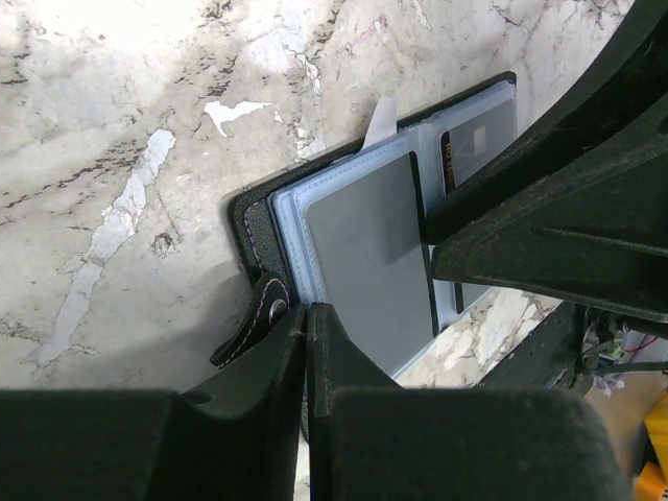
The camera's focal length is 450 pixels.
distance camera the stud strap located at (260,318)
13.6 centimeters.
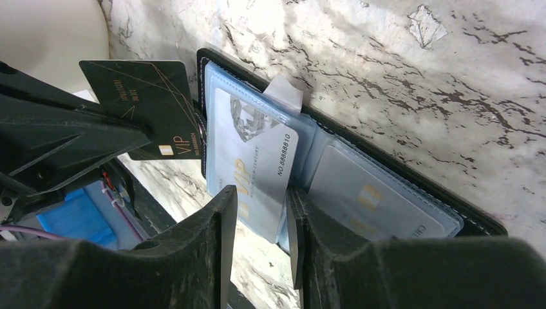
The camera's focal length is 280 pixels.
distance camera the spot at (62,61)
21.5 centimeters.
